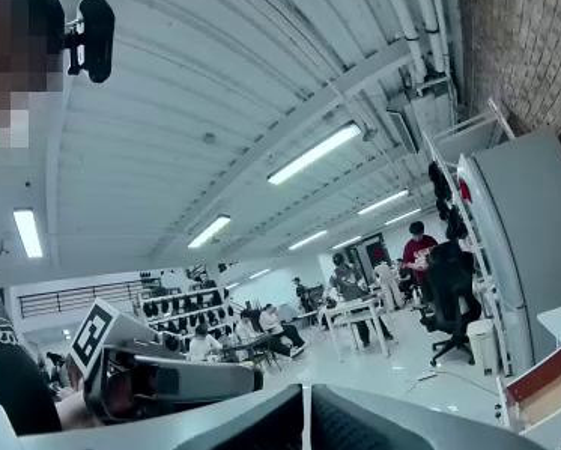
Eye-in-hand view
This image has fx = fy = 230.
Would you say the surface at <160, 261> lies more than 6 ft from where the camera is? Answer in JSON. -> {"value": true}
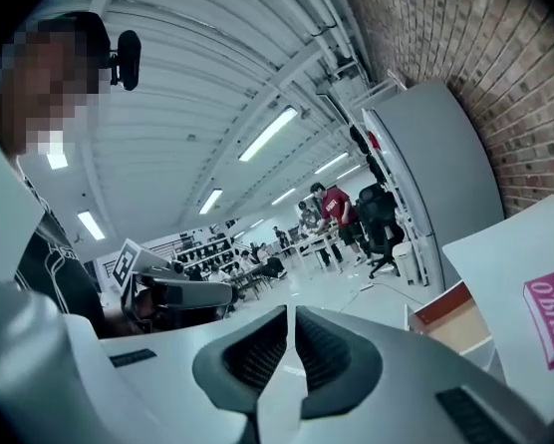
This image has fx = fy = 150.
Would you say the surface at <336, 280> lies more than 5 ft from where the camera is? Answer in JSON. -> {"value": true}
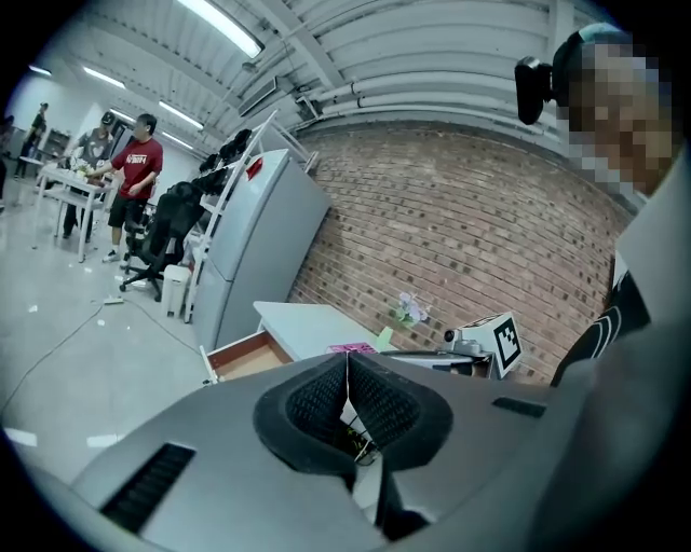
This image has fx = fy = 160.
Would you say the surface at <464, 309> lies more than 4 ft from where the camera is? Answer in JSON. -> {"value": false}
